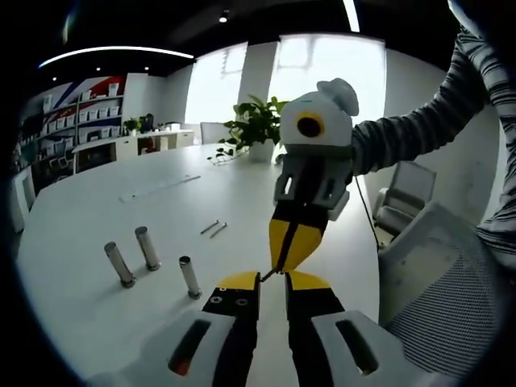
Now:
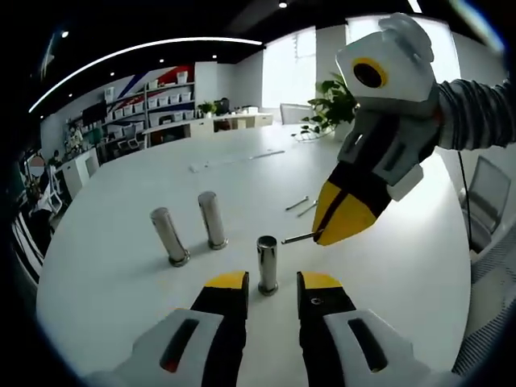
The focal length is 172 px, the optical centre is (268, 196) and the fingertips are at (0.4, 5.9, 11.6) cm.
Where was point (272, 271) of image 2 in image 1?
[193, 280]
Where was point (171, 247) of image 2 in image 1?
[122, 272]
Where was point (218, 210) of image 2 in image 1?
[150, 240]
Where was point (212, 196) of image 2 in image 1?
[145, 230]
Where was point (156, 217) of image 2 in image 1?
[109, 250]
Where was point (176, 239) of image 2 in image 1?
[124, 266]
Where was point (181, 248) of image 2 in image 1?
[129, 272]
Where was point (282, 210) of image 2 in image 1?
[199, 233]
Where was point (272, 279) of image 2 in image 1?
[195, 286]
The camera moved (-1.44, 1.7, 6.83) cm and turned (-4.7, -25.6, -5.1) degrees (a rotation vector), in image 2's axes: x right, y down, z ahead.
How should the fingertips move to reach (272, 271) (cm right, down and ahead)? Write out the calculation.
Same point in image 1: (193, 280)
Lens distortion: too large to triangulate
Depth ≈ 12.3 cm
Right of the camera ≈ 0.3 cm
Down from the camera ≈ 5.7 cm
Offset = (right, down, depth) − fingertips = (0.3, 5.7, 12.3) − (0.4, 5.9, 11.6) = (-0.1, -0.2, 0.7) cm
Between the fingers? maybe
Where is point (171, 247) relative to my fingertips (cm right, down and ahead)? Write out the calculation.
Same point in image 1: (122, 272)
Lens distortion: too large to triangulate
Depth ≈ 14.8 cm
Right of the camera ≈ -9.8 cm
Down from the camera ≈ 5.2 cm
Offset = (right, down, depth) − fingertips = (-9.8, 5.2, 14.8) − (0.4, 5.9, 11.6) = (-10.2, -0.7, 3.2) cm
Between the fingers? no
